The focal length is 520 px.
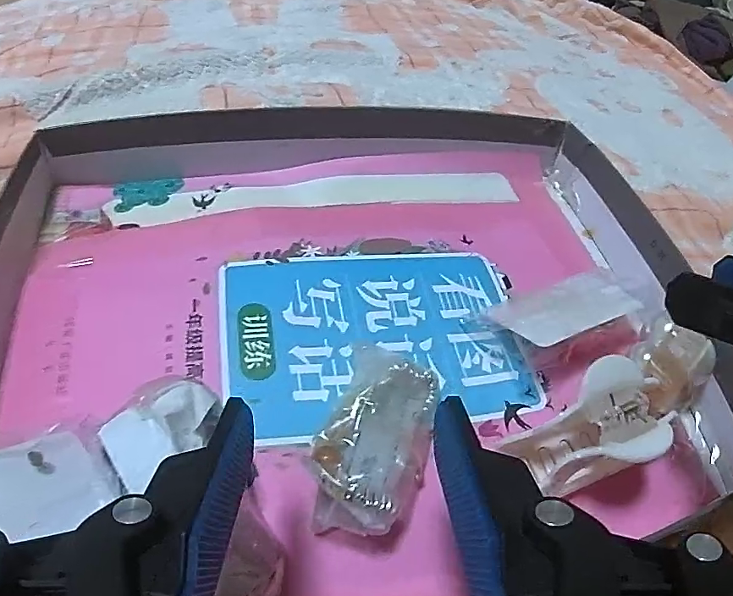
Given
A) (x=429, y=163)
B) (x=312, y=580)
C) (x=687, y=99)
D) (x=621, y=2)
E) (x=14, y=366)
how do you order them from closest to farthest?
(x=312, y=580) → (x=14, y=366) → (x=429, y=163) → (x=687, y=99) → (x=621, y=2)

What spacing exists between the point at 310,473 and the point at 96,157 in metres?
0.192

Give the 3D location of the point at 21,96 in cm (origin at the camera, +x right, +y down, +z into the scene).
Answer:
(-25.0, -14.7, 29.9)

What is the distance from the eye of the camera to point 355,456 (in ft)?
0.498

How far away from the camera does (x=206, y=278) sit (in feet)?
0.697

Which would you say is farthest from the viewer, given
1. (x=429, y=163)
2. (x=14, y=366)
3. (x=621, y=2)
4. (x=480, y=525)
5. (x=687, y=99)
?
(x=621, y=2)

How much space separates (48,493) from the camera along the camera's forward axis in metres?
0.130

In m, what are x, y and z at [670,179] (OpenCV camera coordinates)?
(0.227, -0.086, 0.333)

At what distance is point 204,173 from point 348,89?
13.9 centimetres

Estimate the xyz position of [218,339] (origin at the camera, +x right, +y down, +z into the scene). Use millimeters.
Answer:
(-56, 16, 193)

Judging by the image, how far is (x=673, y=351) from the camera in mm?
185

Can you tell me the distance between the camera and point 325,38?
0.412m

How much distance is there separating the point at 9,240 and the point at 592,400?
0.239 meters

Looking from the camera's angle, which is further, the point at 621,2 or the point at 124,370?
the point at 621,2

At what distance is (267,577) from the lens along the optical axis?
4.85 inches

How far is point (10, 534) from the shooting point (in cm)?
11.1

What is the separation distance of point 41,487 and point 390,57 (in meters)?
0.392

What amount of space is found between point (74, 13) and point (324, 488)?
0.542 meters

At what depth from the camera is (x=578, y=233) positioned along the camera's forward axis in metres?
0.275

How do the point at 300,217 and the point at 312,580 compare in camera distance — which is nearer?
the point at 312,580

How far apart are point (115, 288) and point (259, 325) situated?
6.7cm

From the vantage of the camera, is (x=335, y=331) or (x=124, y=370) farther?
(x=335, y=331)

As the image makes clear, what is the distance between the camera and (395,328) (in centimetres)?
20.9
